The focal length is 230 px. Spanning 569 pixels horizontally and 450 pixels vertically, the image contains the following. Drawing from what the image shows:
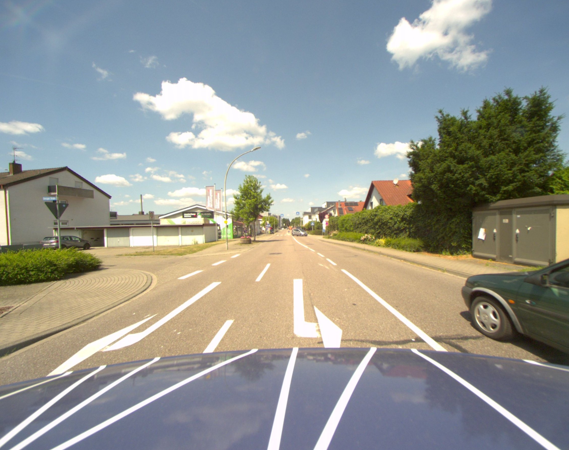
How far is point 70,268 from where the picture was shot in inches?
368

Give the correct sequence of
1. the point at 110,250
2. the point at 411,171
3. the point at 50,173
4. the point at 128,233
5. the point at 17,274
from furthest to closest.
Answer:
the point at 50,173 → the point at 128,233 → the point at 110,250 → the point at 411,171 → the point at 17,274

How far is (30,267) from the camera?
786 cm

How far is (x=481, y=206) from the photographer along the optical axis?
28.6ft

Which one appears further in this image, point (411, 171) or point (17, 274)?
point (411, 171)

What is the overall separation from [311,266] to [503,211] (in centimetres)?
724

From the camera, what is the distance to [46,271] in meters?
8.17

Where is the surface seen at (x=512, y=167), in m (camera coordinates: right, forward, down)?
(7.96, 7.67, -1.99)

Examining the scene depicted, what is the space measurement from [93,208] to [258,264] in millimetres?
36690

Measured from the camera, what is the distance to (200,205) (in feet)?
136

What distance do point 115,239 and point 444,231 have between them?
31.7 meters

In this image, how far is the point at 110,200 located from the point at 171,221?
1277 cm

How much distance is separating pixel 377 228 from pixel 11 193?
3928cm

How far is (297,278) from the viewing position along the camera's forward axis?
300 inches

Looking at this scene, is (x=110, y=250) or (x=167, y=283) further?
(x=110, y=250)

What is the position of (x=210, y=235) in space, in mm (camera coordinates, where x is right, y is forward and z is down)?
(-9071, 29206, 1346)

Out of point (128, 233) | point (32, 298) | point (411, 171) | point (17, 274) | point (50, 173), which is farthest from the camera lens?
point (50, 173)

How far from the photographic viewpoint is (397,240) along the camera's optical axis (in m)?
14.9

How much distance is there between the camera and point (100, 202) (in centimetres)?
3672

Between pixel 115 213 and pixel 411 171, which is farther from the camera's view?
pixel 115 213

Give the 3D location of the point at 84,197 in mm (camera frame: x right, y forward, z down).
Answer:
(-27150, 33161, -3615)

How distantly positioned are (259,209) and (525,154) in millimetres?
24789

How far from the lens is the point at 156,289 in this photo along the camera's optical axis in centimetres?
714
